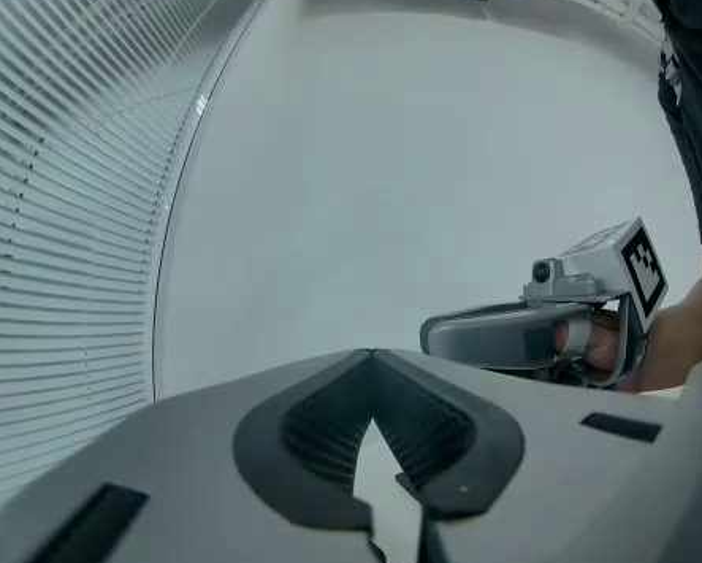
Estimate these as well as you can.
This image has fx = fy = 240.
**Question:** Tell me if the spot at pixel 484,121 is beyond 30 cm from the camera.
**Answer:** yes

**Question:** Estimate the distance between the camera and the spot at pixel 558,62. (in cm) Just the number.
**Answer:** 64.4

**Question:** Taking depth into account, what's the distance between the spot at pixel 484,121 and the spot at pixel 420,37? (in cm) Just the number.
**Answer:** 59.1

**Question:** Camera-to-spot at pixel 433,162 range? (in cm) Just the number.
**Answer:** 69.8

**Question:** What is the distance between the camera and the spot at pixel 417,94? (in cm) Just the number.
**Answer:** 72.2

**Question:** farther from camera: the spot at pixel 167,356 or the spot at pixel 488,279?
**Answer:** spot at pixel 488,279

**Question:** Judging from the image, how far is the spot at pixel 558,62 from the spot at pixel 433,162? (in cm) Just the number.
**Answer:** 109.7

